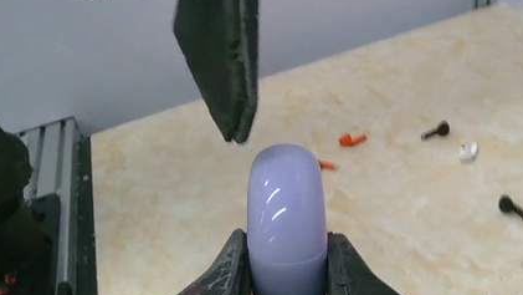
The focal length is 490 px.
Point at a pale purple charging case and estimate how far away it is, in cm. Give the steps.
Location: (288, 239)
Edges: (247, 233), (326, 233)
Apparent span = 326 − 247 = 79 px
True span ≈ 1.9 cm
Depth = focal length × true span ÷ apparent span = 490 × 1.9 ÷ 79 = 11.8 cm
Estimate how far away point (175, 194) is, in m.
0.541
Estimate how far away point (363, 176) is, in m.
0.514
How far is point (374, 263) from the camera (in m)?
0.418
